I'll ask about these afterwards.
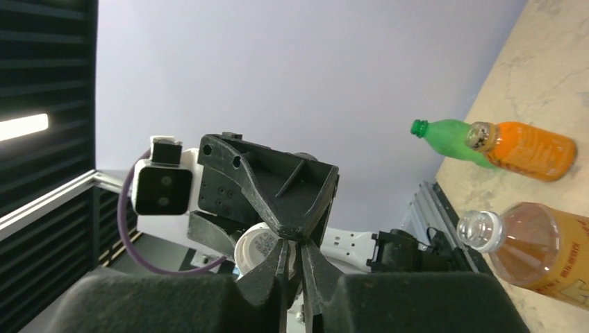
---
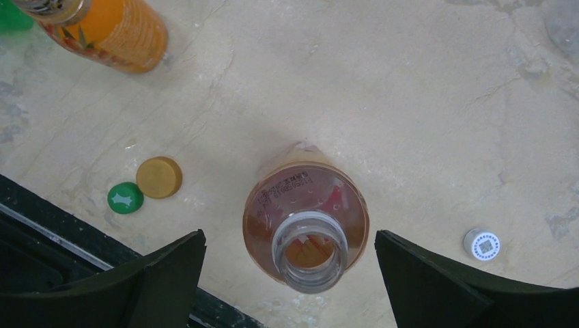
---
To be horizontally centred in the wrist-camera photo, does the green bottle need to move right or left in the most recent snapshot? Right.
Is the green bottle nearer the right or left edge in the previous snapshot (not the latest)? Right.
